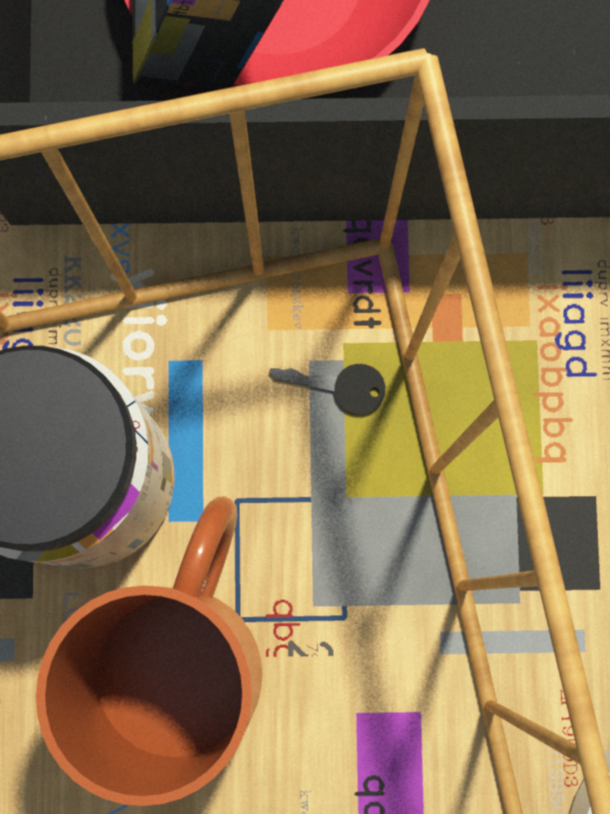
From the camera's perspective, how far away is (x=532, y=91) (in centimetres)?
57.6

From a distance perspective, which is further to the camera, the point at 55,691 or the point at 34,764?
the point at 34,764

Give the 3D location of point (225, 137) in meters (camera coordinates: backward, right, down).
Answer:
(-0.466, -0.028, -0.093)

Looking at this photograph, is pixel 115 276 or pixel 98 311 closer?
pixel 115 276

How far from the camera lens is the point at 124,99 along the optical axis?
57.5 cm

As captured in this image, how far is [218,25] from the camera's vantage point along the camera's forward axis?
47.5cm

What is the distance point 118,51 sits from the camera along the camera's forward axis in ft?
1.897

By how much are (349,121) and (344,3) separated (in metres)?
0.147

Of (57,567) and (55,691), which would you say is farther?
(57,567)

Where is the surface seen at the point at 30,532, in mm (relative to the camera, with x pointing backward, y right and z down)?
(-433, -88, 41)

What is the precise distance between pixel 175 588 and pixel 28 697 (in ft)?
0.408

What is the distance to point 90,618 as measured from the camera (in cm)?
45.5

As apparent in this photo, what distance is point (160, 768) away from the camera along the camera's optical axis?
0.498 meters

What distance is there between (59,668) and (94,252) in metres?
0.193

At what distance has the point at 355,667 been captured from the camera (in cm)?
54.5

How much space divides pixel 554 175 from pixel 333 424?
13.5cm

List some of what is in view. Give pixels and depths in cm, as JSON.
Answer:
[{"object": "mug", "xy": [153, 680], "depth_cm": 54.0}]

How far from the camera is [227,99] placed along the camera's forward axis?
0.368m
